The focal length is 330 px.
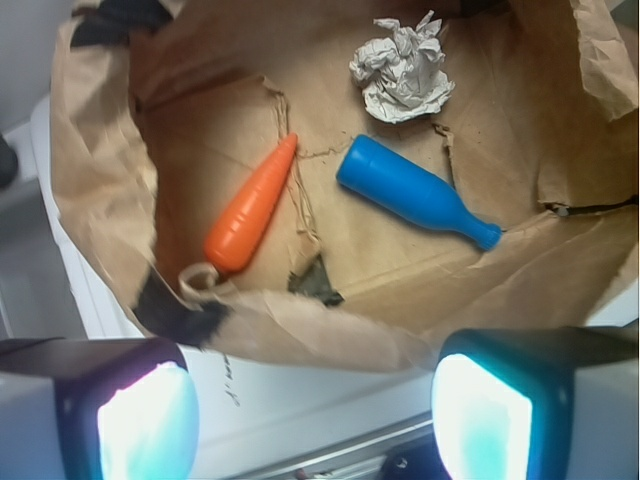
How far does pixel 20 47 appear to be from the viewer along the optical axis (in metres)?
0.23

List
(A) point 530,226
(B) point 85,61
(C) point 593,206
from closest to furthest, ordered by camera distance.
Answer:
(B) point 85,61 < (C) point 593,206 < (A) point 530,226

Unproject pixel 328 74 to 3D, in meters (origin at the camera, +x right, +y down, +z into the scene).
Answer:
(0.017, -0.117, 0.224)

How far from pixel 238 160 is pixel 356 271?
108 millimetres

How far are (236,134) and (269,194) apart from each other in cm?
5.1

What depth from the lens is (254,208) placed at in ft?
0.66

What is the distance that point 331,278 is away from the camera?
0.726ft

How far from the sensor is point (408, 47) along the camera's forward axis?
0.597ft

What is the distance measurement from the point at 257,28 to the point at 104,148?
14.1cm

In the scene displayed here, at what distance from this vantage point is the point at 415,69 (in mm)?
180

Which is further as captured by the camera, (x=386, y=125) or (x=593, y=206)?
(x=386, y=125)

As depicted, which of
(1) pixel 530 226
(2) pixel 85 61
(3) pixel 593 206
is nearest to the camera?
(2) pixel 85 61

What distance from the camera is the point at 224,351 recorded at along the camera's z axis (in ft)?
0.39

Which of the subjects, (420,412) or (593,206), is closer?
(593,206)

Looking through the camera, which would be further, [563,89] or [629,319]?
[629,319]

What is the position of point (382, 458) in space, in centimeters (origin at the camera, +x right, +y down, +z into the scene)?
(5.3, 14.5, 21.7)

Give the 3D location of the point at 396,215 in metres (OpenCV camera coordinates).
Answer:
(0.063, -0.020, 0.223)

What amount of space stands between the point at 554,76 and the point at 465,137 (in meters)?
0.07

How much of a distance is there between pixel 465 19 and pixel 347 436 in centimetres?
29.9

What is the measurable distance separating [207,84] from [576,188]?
0.24m

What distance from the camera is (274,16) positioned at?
0.669 feet

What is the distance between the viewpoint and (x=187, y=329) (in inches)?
4.11

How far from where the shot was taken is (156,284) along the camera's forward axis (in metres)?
0.10
